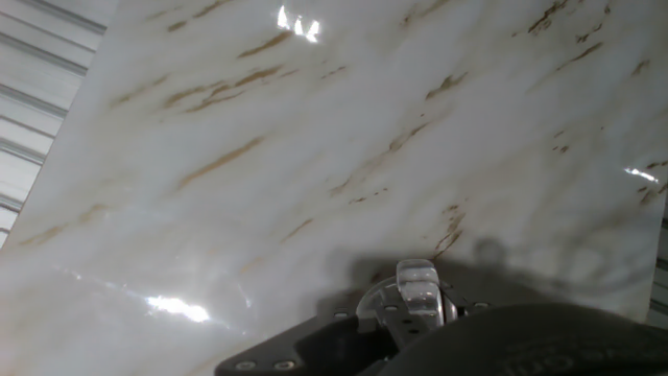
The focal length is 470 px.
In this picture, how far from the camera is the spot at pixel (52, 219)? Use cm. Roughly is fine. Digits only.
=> 41
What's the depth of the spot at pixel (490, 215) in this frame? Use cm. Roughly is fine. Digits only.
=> 48
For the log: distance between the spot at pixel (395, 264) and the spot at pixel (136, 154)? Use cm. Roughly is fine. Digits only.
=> 26
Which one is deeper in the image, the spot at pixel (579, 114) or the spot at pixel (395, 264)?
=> spot at pixel (579, 114)
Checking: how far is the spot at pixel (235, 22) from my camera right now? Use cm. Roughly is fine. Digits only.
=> 48
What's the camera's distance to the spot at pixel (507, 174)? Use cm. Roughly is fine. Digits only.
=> 50
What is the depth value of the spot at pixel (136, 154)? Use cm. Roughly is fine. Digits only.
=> 44
